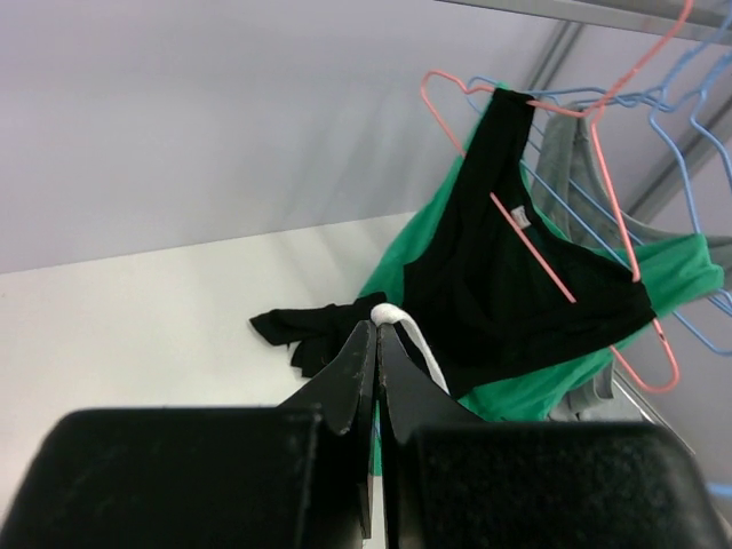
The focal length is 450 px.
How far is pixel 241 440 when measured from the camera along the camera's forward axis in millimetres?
33

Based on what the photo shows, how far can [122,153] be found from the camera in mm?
523

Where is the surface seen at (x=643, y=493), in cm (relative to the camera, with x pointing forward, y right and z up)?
(3.0, 1.9, -1.5)

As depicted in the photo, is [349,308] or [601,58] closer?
[349,308]

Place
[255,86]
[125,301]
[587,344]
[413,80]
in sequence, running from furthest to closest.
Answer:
[413,80], [125,301], [255,86], [587,344]

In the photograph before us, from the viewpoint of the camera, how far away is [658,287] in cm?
39.1

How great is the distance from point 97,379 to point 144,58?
360 mm

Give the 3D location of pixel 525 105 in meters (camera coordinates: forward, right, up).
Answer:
(0.409, 0.142, 0.156)

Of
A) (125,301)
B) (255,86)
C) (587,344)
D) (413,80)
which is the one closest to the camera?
(587,344)

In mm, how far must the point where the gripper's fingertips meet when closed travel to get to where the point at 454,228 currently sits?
379

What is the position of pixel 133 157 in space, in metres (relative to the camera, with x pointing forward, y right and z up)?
(0.534, -0.287, 0.142)

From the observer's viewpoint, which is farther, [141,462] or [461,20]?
[461,20]

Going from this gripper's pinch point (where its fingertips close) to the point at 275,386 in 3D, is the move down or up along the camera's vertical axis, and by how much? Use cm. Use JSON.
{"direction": "down", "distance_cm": 12.3}

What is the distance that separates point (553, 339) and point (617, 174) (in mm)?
421

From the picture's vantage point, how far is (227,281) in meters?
0.660

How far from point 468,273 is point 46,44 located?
1.563 ft

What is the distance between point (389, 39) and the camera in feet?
1.914

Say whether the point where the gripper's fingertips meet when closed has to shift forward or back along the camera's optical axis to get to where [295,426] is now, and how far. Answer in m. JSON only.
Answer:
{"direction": "back", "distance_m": 0.113}

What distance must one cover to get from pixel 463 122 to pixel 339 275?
0.345 meters

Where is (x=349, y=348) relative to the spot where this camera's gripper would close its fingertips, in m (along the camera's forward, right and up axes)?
(-0.032, -0.007, 0.000)

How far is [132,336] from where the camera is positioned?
0.562m

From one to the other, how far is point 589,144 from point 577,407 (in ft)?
1.125

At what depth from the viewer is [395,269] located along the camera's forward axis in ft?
2.106

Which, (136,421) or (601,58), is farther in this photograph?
(601,58)

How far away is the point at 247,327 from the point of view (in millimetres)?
619

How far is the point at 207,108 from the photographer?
53.3cm

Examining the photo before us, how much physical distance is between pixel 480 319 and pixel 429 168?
40.9 cm
